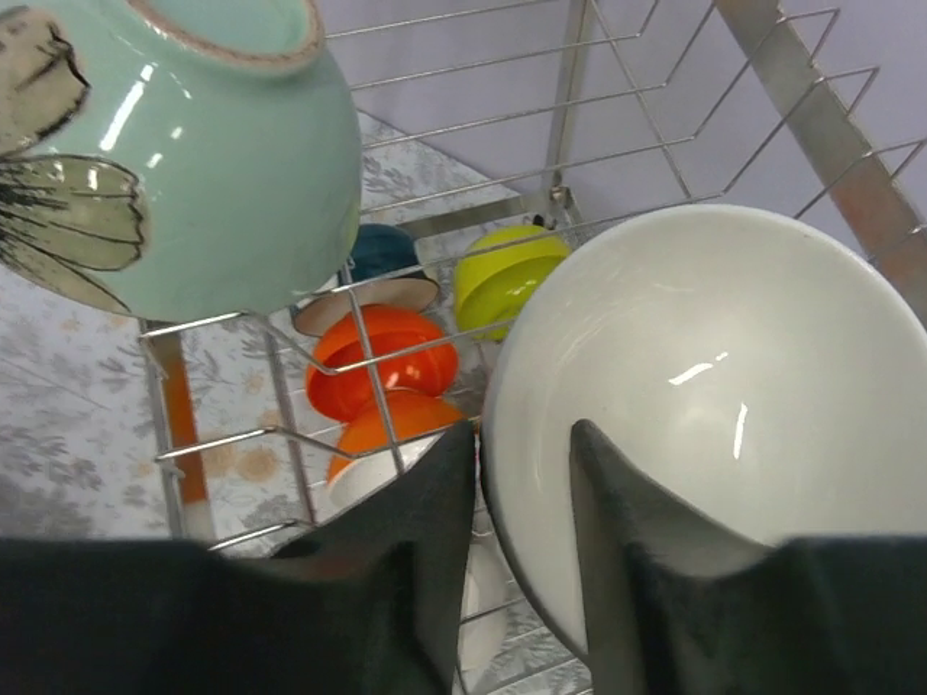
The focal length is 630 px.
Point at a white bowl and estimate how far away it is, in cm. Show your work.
Pixel: (713, 333)
Opposite edges: (484, 476), (925, 332)
Size in the image = sqrt((925 - 484)^2 + (476 - 332)^2) = 464 px
Actual size: about 10.7 cm
Distance = focal length * actual size / size in the image = 630 * 10.7 / 464 = 14.5 cm
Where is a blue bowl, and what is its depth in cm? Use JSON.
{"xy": [386, 252], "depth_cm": 45.0}
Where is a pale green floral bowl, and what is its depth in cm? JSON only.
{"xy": [133, 144], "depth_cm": 14.1}
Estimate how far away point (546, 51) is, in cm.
44.5
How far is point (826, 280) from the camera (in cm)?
15.1
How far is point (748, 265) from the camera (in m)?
0.15
